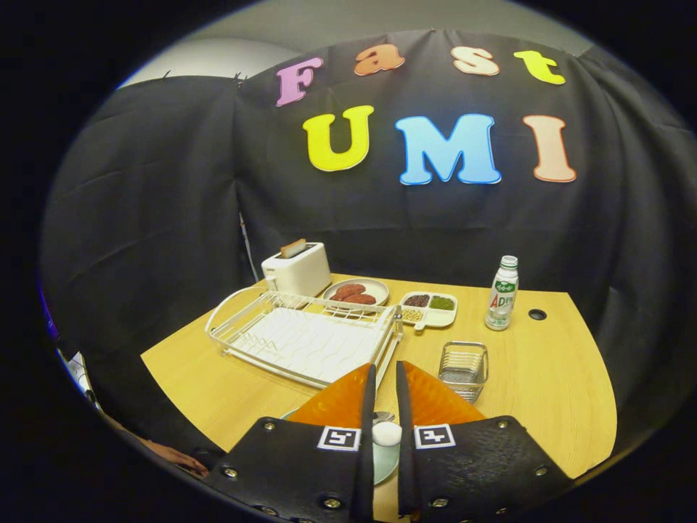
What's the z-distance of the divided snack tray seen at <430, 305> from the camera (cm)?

It's 60.2 cm away.

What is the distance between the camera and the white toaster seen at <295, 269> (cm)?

66.6 cm from the camera.

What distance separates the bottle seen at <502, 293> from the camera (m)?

The bottle seen at <502, 293> sits about 0.425 m away.

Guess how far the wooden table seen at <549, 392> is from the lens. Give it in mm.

Roughly 240 mm from the viewpoint.

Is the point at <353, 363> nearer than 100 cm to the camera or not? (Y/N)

Y

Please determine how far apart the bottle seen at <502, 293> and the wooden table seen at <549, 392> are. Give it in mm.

Straight line: 269 mm.

